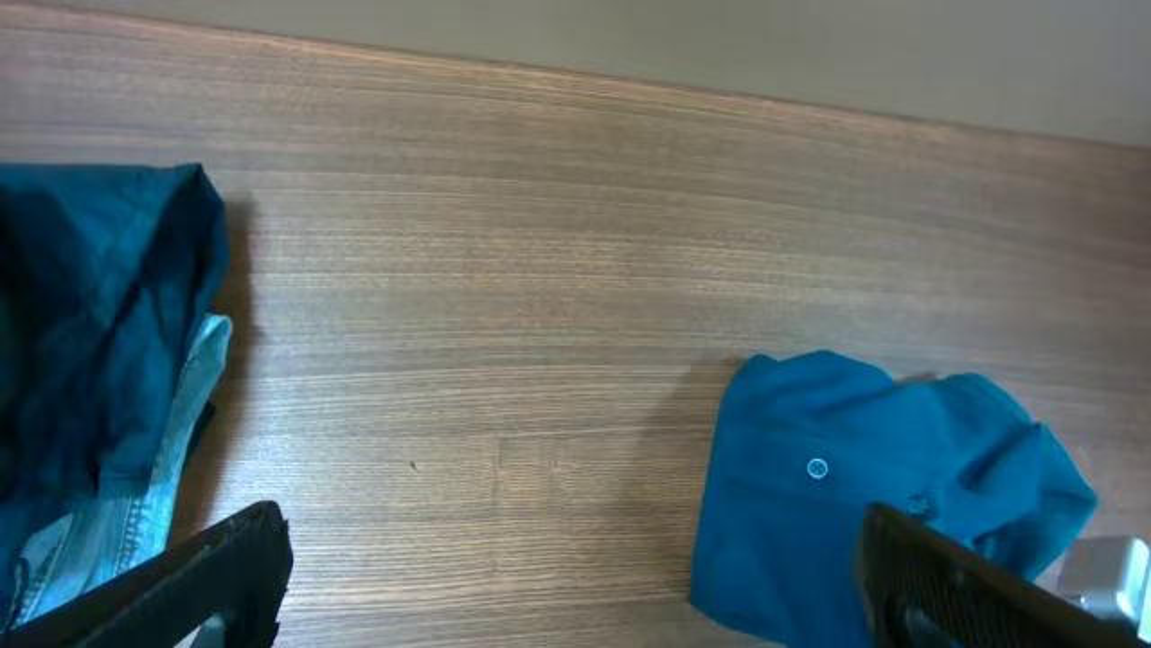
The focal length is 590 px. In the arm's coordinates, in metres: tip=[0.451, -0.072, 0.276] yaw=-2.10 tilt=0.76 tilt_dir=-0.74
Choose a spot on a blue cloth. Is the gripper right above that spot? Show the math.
Blue cloth: at (840, 440)
Spot straight below the gripper: (483, 502)
Error right in the image ~ 0.222 m
Error up in the image ~ 0.040 m
Image right, in the arm's axes = (cos(yaw), sin(yaw)) = (cos(-2.10), sin(-2.10)) = (-0.505, -0.863)
Image up, in the arm's axes = (-sin(yaw), cos(yaw)) = (0.863, -0.505)
Move = error right * image right + error up * image up = 0.222 * (-0.505, -0.863) + 0.040 * (0.863, -0.505) = (-0.078, -0.212) m
Goal = tip + move = (0.451, -0.072) + (-0.078, -0.212) = (0.373, -0.284) m
Length of the move = sqrt((-0.078)**2 + (-0.212)**2) = 0.226 m
Lined up (within 0.02 m)? 0.226 >= 0.02, so no
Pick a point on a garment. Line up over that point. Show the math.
Garment: at (114, 236)
Spot straight below the gripper: (483, 502)
Error right in the image ~ -0.198 m
Error up in the image ~ 0.131 m
Image right, in the arm's axes = (cos(yaw), sin(yaw)) = (cos(-2.10), sin(-2.10)) = (-0.505, -0.863)
Image up, in the arm's axes = (-sin(yaw), cos(yaw)) = (0.863, -0.505)
Move = error right * image right + error up * image up = -0.198 * (-0.505, -0.863) + 0.131 * (0.863, -0.505) = (0.213, 0.105) m
Goal = tip + move = (0.451, -0.072) + (0.213, 0.105) = (0.664, 0.033) m
Length of the move = sqrt(0.213**2 + 0.105**2) = 0.237 m
Lined up already (within 0.02 m)? 0.237 >= 0.02, so no
